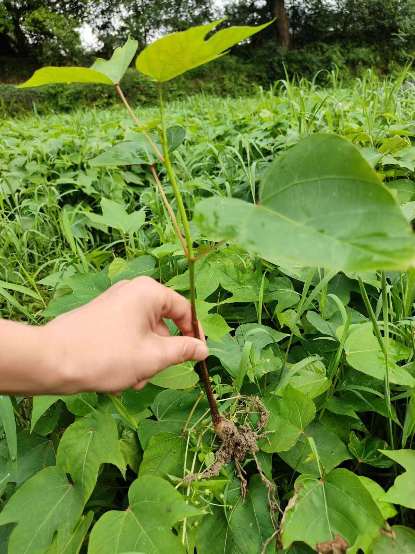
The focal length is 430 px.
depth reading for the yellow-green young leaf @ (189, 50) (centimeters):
29.5
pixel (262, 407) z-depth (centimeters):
44.8
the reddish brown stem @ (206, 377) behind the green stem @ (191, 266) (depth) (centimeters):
7.5
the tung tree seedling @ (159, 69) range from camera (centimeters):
30.9
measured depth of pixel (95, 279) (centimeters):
56.5
